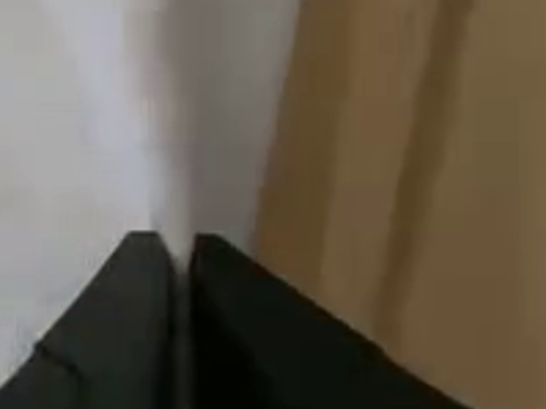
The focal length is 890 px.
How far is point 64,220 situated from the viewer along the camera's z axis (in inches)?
5.93

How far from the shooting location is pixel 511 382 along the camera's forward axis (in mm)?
184

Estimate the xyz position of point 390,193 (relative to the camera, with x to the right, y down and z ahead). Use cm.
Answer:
(2.1, -0.2, 17.2)

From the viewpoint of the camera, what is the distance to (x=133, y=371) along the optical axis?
0.228 ft

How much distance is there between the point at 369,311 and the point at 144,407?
0.364ft

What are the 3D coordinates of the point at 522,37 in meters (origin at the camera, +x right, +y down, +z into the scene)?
(0.046, -0.032, 0.178)

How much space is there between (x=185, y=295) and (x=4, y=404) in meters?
0.031

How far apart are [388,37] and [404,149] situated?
21 mm

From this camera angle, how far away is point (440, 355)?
0.178 meters

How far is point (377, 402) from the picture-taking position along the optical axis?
2.71 inches

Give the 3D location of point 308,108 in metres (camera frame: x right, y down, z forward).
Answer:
(0.006, -0.018, 0.166)

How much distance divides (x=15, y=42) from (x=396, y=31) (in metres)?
0.070

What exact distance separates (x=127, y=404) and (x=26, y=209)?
9.0cm

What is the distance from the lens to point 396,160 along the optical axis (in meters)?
0.172

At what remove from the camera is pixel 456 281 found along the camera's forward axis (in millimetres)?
178

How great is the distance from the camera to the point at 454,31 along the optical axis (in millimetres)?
173

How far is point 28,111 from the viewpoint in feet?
0.480
